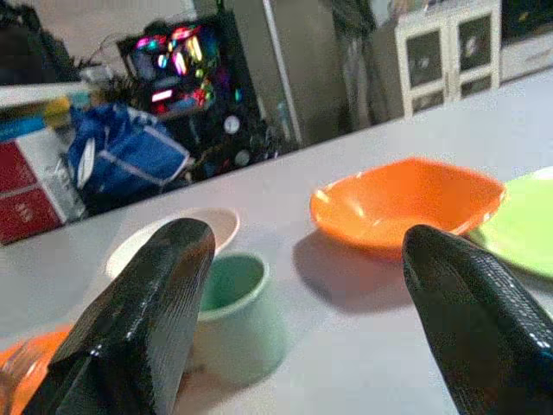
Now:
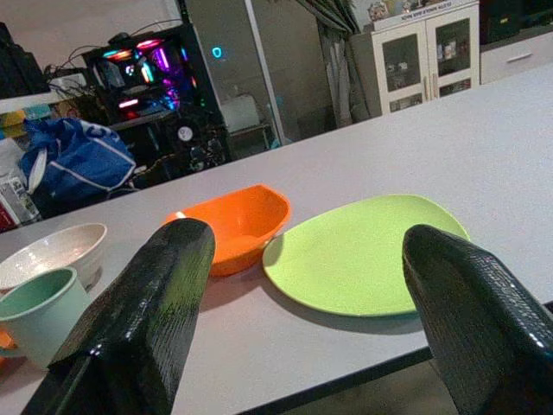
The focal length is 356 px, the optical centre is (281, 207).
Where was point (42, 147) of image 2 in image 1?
[90, 137]
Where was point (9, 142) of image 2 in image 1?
[50, 132]
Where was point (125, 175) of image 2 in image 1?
[179, 167]
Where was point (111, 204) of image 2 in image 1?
[178, 196]
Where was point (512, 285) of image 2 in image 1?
on the gripper
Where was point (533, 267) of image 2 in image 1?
out of view
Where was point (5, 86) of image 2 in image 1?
[42, 72]
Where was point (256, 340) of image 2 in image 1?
hidden
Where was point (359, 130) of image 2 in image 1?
[436, 115]
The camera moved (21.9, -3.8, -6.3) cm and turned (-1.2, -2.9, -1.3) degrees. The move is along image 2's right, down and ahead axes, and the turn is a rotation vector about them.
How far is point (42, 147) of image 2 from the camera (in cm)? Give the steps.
In image 1: (90, 137)
Lens distortion: small
With the camera's turn undone = (90, 137) rotated by (1.2, 2.9, 1.3) degrees = (114, 127)
Parallax in x = 114 - 42 = 72 px
Pixels from centre = 114 - 281 = -167 px
Depth = (focal length × move right - pixels from centre × move ahead) / parallax = (356 × 21.9 - (-167) × (-6.3)) / 72 = (7796.4 - 1052.1) / 72 = 6744.3 / 72 = 93.7 cm
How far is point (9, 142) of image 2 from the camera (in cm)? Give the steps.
In image 1: (50, 132)
Lens distortion: small
With the camera's turn undone = (50, 132) rotated by (1.2, 2.9, 1.3) degrees = (76, 122)
Parallax in x = 76 - 9 = 67 px
Pixels from centre = 76 - 281 = -205 px
Depth = (focal length × move right - pixels from centre × move ahead) / parallax = (356 × 21.9 - (-205) × (-6.3)) / 67 = (7796.4 - 1291.5) / 67 = 6504.9 / 67 = 97.1 cm
